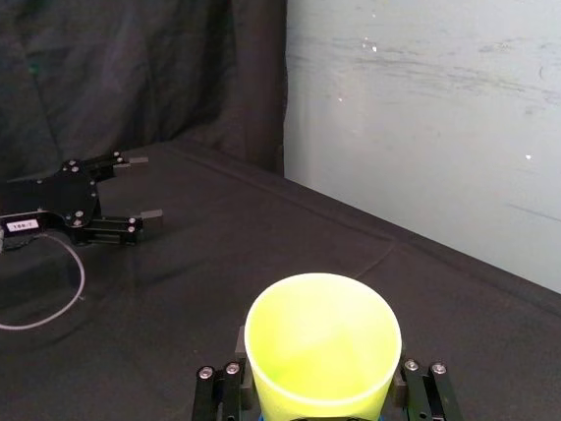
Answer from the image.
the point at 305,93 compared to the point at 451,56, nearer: the point at 451,56
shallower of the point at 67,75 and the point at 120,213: the point at 120,213
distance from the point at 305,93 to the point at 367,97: 19.0 cm
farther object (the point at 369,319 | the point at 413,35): the point at 413,35
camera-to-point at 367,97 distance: 80.1 cm
